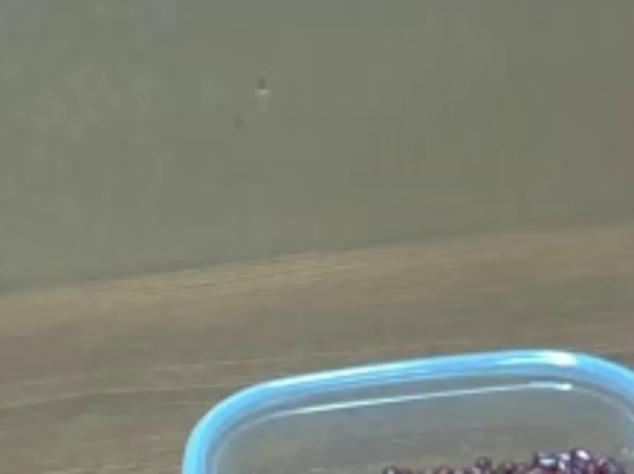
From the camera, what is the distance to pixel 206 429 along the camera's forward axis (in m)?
0.325

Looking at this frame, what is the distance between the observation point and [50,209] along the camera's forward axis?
61.2 cm

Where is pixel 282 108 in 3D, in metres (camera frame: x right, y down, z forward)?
(-0.024, -0.081, 0.604)

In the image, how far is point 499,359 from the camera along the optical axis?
352 mm

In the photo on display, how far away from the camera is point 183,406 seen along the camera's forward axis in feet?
1.550

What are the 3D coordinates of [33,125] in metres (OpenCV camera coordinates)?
(-0.183, -0.072, 0.591)

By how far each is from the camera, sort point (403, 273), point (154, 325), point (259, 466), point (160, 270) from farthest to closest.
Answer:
point (160, 270), point (403, 273), point (154, 325), point (259, 466)

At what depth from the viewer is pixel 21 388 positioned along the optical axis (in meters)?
0.501

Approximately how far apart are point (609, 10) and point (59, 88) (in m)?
0.337

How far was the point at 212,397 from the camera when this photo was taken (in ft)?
1.572

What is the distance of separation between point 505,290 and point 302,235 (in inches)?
5.59

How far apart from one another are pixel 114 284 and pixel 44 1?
0.186 metres

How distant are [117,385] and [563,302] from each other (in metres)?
0.250

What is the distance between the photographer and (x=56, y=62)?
1.897ft

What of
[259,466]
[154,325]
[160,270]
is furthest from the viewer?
[160,270]

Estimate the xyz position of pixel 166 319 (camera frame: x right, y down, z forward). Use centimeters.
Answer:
(-9.3, 5.0, 56.5)

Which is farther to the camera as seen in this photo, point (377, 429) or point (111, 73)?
point (111, 73)

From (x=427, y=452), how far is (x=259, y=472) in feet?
0.205

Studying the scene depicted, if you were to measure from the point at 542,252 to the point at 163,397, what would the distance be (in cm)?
26.0

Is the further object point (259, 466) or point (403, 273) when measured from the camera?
point (403, 273)

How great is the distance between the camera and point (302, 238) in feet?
2.091

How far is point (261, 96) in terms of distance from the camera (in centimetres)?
60.0

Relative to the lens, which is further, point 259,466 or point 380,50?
point 380,50
